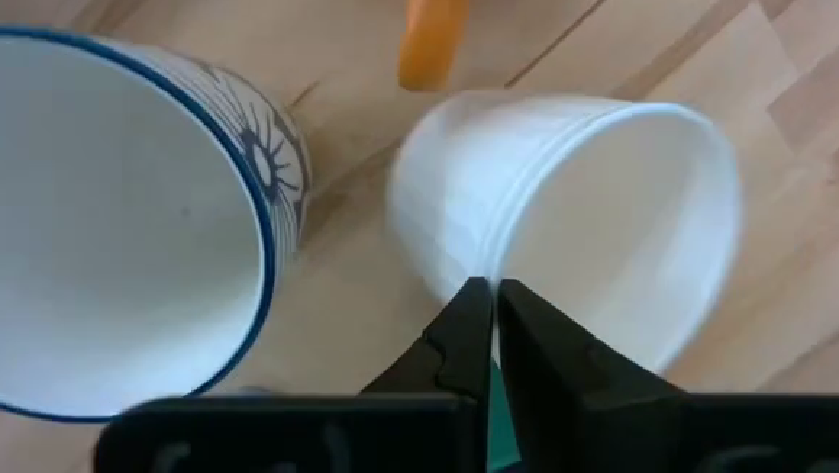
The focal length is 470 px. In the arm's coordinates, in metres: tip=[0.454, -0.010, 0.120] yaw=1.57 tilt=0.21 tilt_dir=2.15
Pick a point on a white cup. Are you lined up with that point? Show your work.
White cup: at (577, 212)
Spot straight below the gripper: (433, 205)
Gap right in the image ≈ 0.040 m
Gap up in the image ≈ 0.009 m
Image right, in the arm's axes = (cos(yaw), sin(yaw)) = (cos(1.57), sin(1.57)) = (0.001, 1.000)
Image up, in the arm's axes = (-sin(yaw), cos(yaw)) = (-1.000, 0.001)
Move = gap right × image right + gap up × image up = 0.040 × (0.001, 1.000) + 0.009 × (-1.000, 0.001) = (-0.009, 0.040) m
Target = tip + move = (0.454, -0.010) + (-0.009, 0.040) = (0.445, 0.030) m
Distance to move = √((-0.009)² + 0.040²) = 0.041 m
Lined up (within 0.02 m)? 0.041 ≥ 0.02, so no
